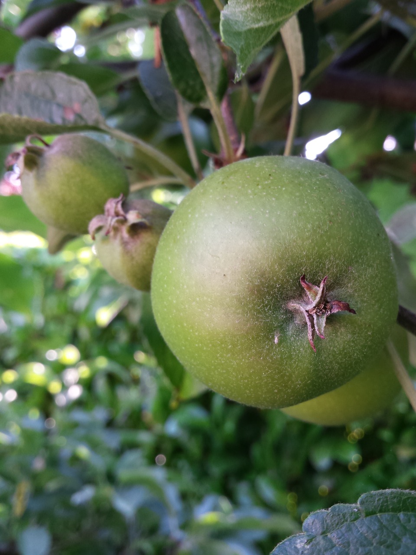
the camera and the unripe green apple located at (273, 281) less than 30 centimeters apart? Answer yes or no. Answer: yes
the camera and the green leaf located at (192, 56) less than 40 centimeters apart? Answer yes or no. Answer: yes
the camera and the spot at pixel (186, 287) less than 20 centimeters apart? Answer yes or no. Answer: yes
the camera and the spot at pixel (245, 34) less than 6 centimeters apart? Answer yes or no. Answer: no
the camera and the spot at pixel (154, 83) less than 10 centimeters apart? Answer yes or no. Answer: no
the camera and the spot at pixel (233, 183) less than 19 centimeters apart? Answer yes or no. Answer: yes
